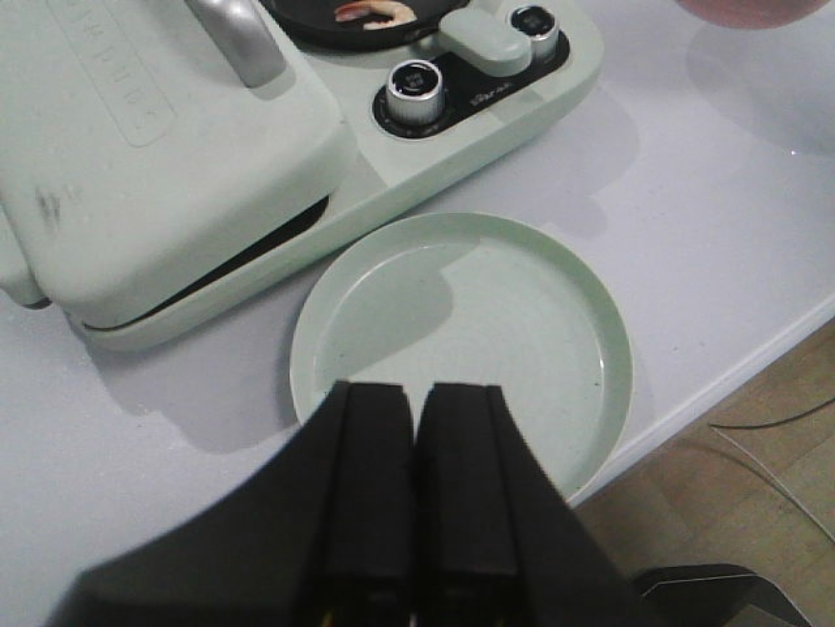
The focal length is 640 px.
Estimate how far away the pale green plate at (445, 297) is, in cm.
35.0
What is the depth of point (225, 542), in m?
0.069
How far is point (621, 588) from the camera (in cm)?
6.8
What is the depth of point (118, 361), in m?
0.372
